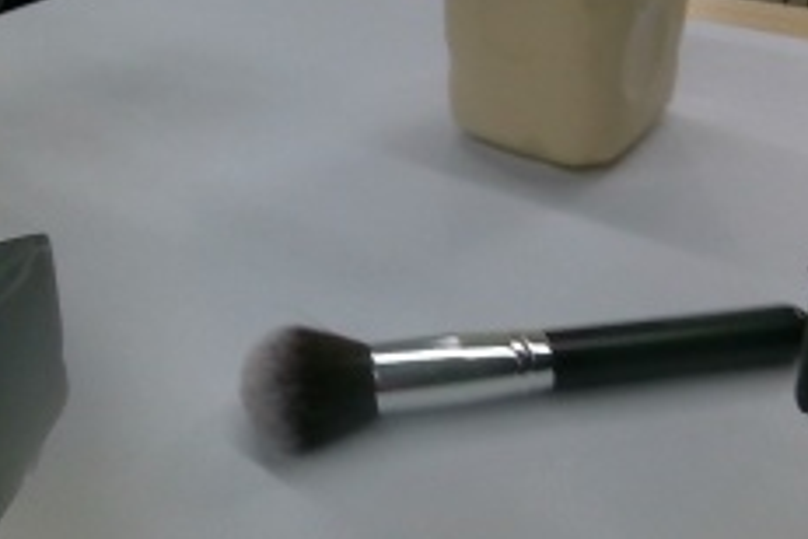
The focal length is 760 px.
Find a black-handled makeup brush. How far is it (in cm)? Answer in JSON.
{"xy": [327, 379], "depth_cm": 20.9}
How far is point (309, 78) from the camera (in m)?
0.418
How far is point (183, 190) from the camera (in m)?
0.334
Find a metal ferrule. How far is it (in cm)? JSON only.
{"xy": [435, 372], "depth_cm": 21.3}
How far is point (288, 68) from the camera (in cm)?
43.2
